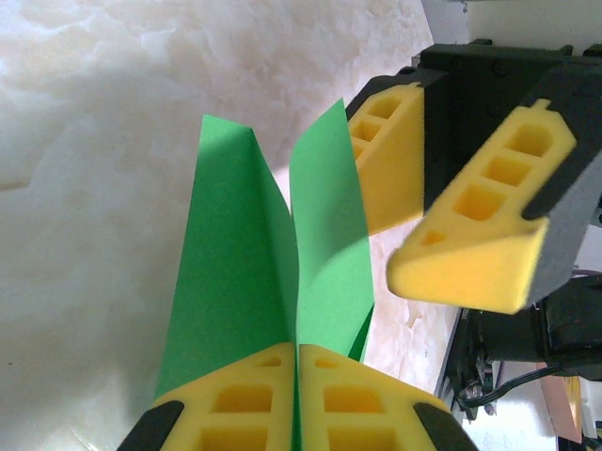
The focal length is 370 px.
Let me know the depth of the spot at pixel (468, 428). 14.5 inches
How far is the spot at pixel (522, 116) from me, looking through this camera? 4.1 inches
What's the distance from my viewpoint to the spot at pixel (389, 163)? 5.2 inches
How far apart are the spot at pixel (335, 271) and the spot at pixel (522, 116) in real space, point to point? 2.8 inches
The spot at pixel (335, 271) is how far from the camera? 4.8 inches
Which is at less depth: the spot at pixel (305, 193) or the spot at pixel (134, 225)? the spot at pixel (305, 193)
More than 2 inches between the camera and the spot at pixel (326, 181)? yes
